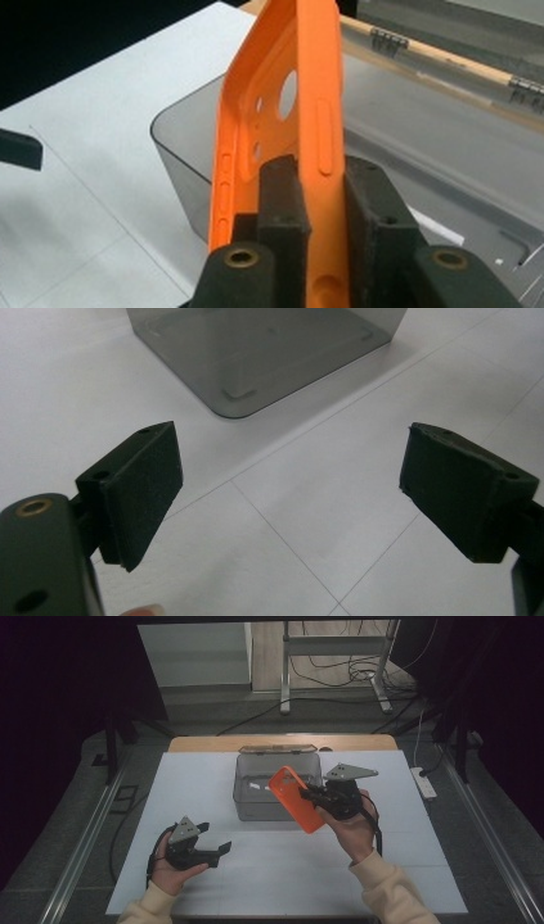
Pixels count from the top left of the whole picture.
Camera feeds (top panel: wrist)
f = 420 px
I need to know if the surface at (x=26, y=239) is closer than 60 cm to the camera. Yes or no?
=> yes
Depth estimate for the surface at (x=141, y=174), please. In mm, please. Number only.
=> 375
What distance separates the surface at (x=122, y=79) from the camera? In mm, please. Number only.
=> 487
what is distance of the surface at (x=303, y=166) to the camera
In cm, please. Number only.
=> 10
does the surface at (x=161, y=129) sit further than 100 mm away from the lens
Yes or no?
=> yes
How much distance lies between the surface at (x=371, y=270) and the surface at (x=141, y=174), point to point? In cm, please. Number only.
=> 33
